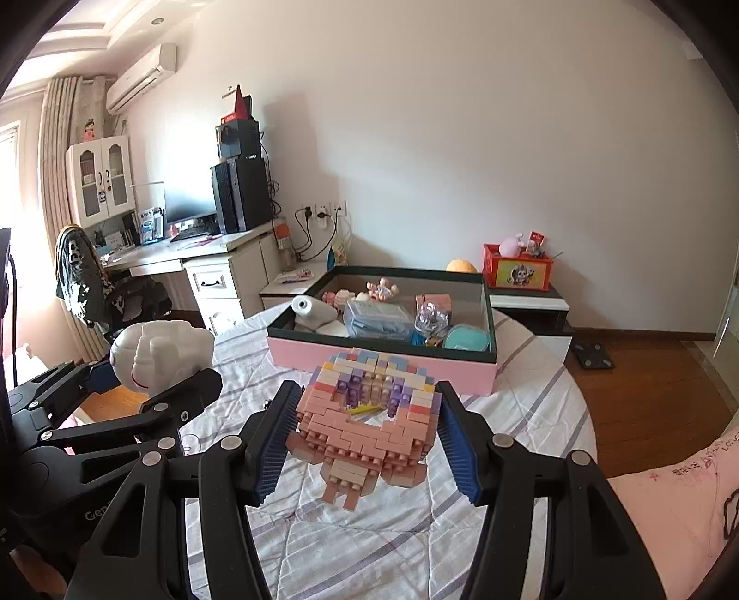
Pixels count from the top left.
Question: which is nearer, the striped white quilt at (370, 545) or pixel (594, 355)
a: the striped white quilt at (370, 545) b: pixel (594, 355)
Answer: a

Question: which is nearer, pixel (231, 220) or pixel (205, 215)
a: pixel (205, 215) b: pixel (231, 220)
Answer: b

Question: which is nearer, pixel (387, 469) or pixel (348, 90)
a: pixel (387, 469) b: pixel (348, 90)
Answer: a

Question: which is nearer, pixel (332, 552) or pixel (233, 177)
a: pixel (233, 177) b: pixel (332, 552)
Answer: b

Question: Please give distance of the striped white quilt at (370, 545) from pixel (205, 215).
a: 1.259 m b: 1.773 m c: 0.894 m
Answer: b

Question: Report the point-to-point distance between pixel (594, 355) and pixel (332, 552).
a: 1.073 m b: 3.030 m c: 5.093 m d: 1.803 m
Answer: d

